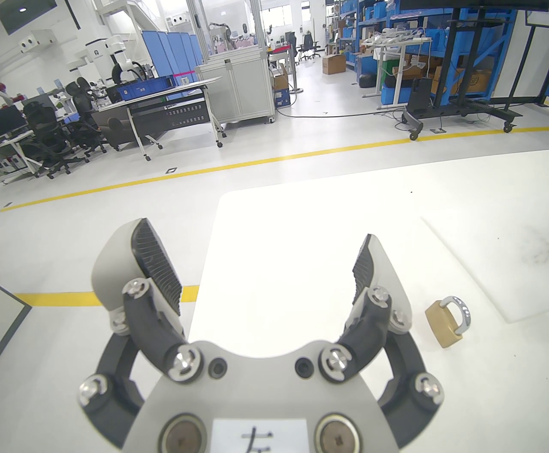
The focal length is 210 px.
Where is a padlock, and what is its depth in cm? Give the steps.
Location: (446, 324)
Endpoints: (438, 300), (461, 338)
Size in pixels = sqrt((461 - 438)**2 + (338 - 300)**2) = 44 px
Real size ~ 4.4 cm
Depth = focal length * real size / size in pixels = 210 * 4.4 / 44 = 21.0 cm
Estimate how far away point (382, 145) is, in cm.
201.0
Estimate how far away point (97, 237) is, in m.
1.755
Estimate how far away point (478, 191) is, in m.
0.375
